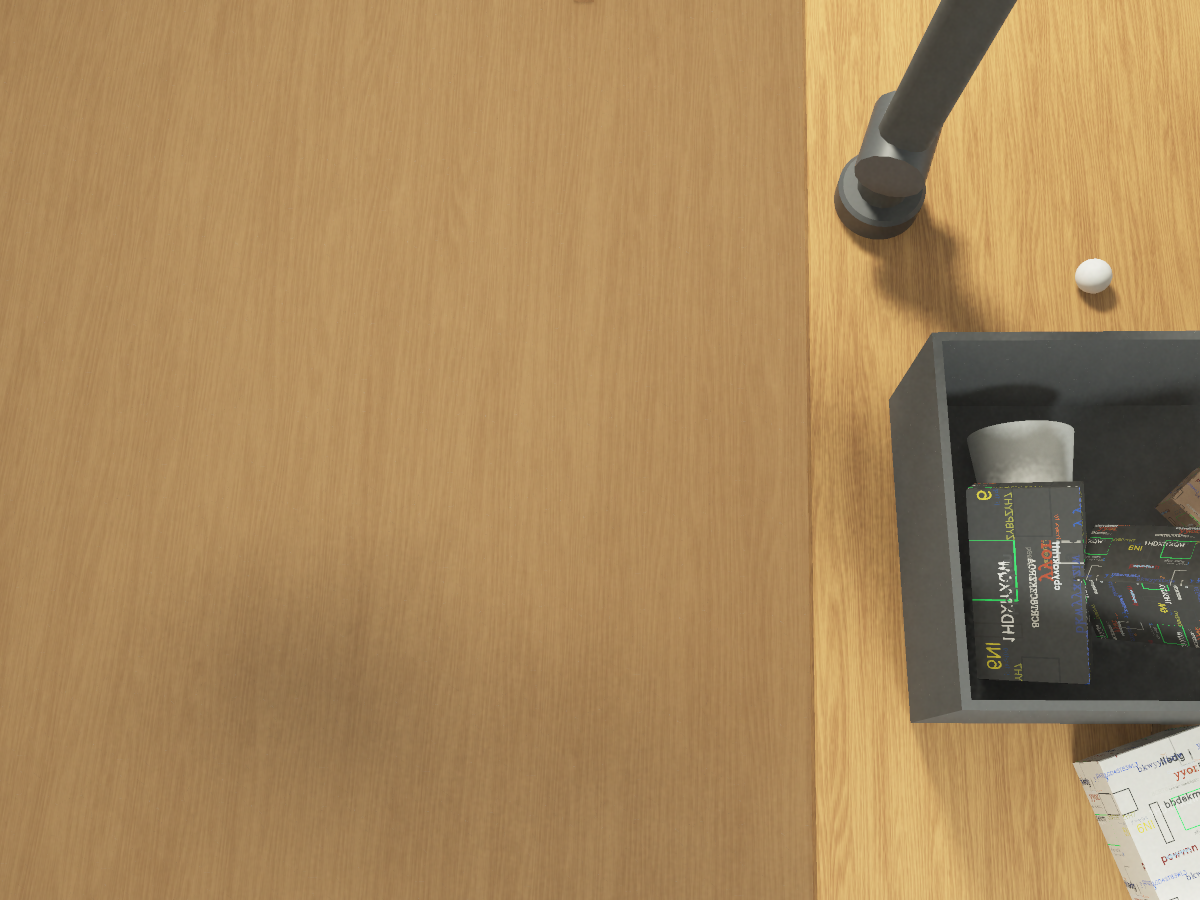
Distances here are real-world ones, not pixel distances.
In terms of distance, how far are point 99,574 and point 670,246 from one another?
111.5 centimetres

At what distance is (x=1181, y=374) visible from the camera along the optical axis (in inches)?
39.72

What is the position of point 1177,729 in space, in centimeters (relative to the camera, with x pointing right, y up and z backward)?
(48.9, -23.7, -98.0)

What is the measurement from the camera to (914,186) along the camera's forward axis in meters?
1.049

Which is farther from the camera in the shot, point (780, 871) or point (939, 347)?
point (780, 871)

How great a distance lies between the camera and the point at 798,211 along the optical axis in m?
2.058

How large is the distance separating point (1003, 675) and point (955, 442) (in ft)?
0.748

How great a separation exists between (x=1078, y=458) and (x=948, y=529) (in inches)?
10.25

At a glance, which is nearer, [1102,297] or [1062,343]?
[1062,343]

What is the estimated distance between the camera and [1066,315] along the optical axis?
1.122 metres

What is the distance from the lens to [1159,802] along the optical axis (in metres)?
0.936

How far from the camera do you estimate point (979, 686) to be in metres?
1.022

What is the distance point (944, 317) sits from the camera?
3.693ft

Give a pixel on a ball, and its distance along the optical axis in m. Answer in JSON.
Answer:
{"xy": [1093, 276], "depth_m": 1.100}

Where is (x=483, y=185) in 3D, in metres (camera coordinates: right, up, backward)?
(-0.211, 0.478, -2.093)

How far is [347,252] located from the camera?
2.064m

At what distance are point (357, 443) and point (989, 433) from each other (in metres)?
1.212

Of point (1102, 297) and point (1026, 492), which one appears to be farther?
point (1102, 297)
